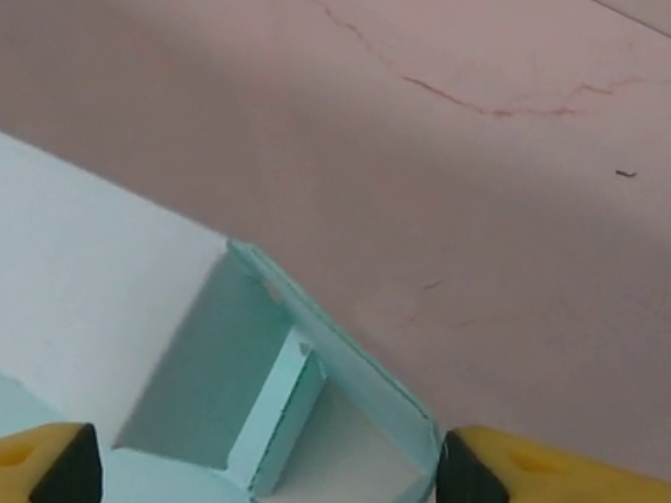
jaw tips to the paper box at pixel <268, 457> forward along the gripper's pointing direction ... 6.9 centimetres.
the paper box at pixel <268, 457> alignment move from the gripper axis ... Right 0.1 centimetres, down 7.3 centimetres.
